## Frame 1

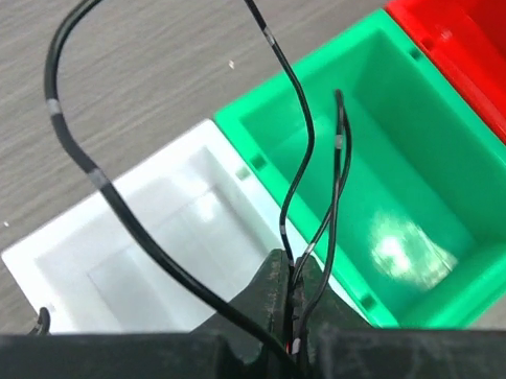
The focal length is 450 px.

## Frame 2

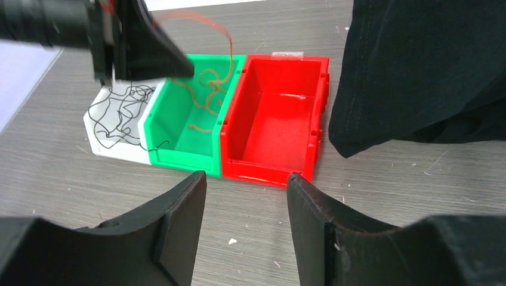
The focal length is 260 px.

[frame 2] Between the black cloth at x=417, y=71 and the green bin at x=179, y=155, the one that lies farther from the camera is the green bin.
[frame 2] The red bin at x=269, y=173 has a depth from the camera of 33 cm.
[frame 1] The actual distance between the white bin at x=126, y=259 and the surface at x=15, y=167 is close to 10 cm.
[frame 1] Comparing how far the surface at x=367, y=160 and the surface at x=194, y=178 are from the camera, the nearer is the surface at x=194, y=178.
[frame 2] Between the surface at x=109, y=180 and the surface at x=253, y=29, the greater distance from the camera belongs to the surface at x=253, y=29.
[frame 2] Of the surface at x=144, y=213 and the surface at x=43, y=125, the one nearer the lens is the surface at x=144, y=213.
